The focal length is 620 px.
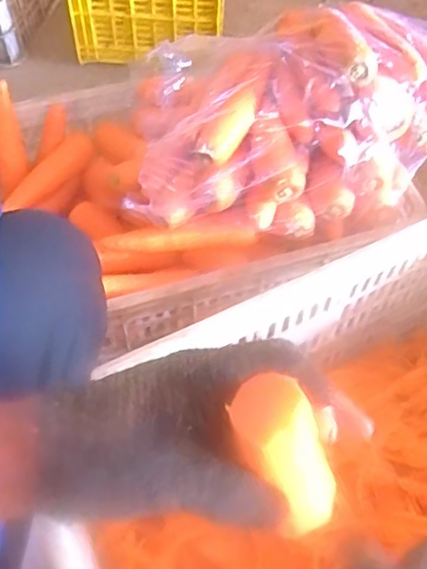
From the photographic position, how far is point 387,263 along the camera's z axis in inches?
26.51

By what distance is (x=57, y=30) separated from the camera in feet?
4.737

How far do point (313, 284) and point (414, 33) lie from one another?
35.4 centimetres

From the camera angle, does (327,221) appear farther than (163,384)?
Yes

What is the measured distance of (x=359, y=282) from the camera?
68.1cm

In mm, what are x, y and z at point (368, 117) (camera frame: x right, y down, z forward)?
(159, -171, 614)

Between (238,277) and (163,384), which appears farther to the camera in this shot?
(238,277)

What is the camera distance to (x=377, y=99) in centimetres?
63.9

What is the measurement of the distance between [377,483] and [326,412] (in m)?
0.483

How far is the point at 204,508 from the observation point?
0.289 m

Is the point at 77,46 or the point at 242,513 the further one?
the point at 77,46

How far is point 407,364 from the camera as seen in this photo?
0.865m

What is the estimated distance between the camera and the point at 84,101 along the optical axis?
33.59 inches

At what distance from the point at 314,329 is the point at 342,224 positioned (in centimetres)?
12.6

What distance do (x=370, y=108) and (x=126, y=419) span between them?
0.463 metres

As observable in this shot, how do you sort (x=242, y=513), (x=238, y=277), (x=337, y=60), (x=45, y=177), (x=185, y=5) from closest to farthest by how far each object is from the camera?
(x=242, y=513), (x=337, y=60), (x=238, y=277), (x=45, y=177), (x=185, y=5)

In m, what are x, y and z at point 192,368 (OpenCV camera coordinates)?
(-0.010, 0.040, 0.307)

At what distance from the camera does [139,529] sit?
73.0 centimetres

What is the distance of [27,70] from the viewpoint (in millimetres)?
1289

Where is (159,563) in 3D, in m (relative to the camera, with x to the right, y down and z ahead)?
(-0.056, 0.295, 0.707)

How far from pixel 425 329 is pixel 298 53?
1.536 feet

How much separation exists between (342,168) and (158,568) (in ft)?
1.532

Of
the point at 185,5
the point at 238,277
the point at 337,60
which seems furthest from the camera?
the point at 185,5
